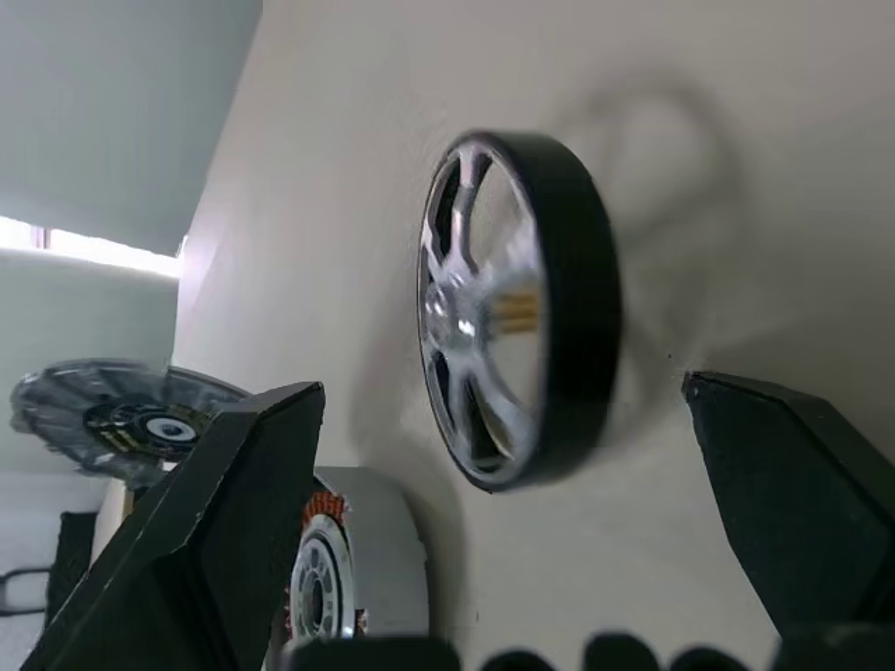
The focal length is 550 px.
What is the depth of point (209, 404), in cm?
17.5
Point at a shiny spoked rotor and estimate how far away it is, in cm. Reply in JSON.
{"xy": [546, 283], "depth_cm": 8.3}
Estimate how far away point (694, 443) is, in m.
0.105
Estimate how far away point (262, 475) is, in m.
0.073
